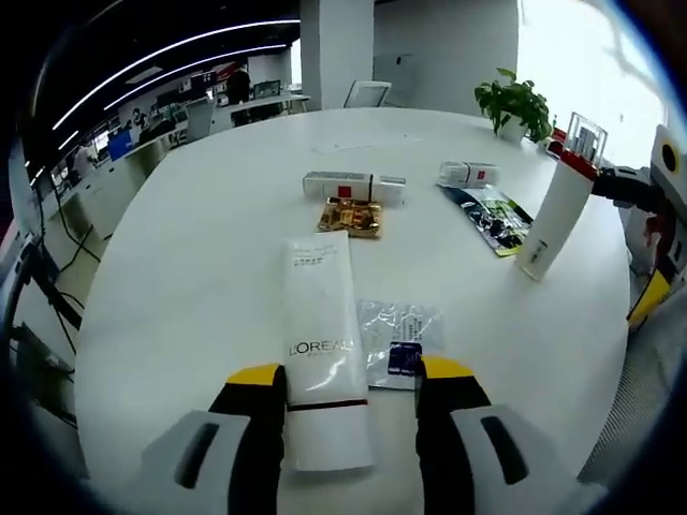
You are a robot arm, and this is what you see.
Along the camera's viewing axis, the spot at 391,382 is 12.1 centimetres out.
Along the depth axis, the spot at 238,119 lies beyond the spot at 290,144 by 179.7 centimetres.
From the viewpoint of this photo, the spot at 326,269 is 17.4 centimetres away.
The 3D distance between the spot at 326,269 and the spot at 238,119 comes to 304.9 centimetres.
The image puts the spot at 258,288 at a depth of 17.5 centimetres.
